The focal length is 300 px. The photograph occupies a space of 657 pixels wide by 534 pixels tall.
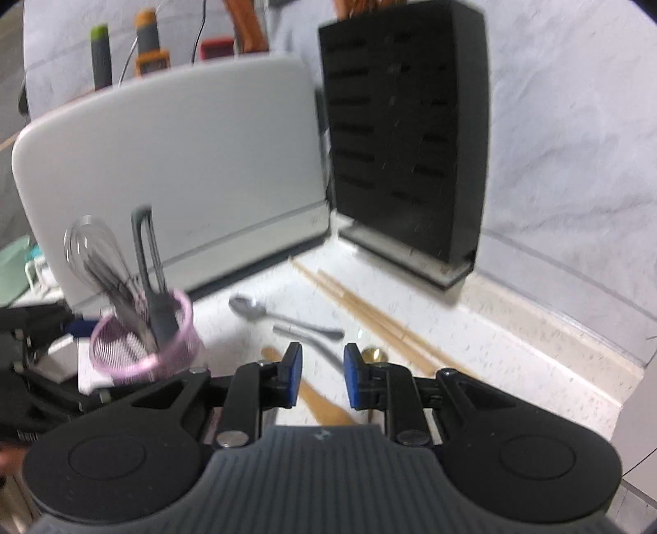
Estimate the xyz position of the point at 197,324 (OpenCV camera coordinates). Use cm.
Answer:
(-14.7, 5.5, 33.6)

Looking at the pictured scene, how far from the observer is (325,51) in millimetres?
253

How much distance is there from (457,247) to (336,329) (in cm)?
14.4

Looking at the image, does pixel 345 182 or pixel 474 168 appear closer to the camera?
pixel 474 168

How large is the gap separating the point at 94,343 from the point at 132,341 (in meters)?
0.04

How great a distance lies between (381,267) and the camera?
392 millimetres

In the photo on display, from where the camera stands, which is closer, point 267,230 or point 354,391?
point 354,391

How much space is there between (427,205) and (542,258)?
0.12 meters

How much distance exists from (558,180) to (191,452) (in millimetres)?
274

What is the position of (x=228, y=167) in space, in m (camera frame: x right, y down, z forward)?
(-0.110, -0.127, 0.329)

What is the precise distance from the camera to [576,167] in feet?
0.54

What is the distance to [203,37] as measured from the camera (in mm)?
339

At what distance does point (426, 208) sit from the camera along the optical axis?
252mm

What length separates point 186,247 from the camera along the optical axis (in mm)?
338

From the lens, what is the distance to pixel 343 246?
44.7 centimetres

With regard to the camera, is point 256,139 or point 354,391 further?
point 256,139

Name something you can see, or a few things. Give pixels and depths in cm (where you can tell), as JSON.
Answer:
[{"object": "cup", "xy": [144, 353]}, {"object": "wooden spatula", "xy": [325, 407], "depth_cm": 23.5}, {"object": "metal spoon", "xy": [263, 312], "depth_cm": 34.1}]

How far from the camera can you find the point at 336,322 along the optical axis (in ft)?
1.05
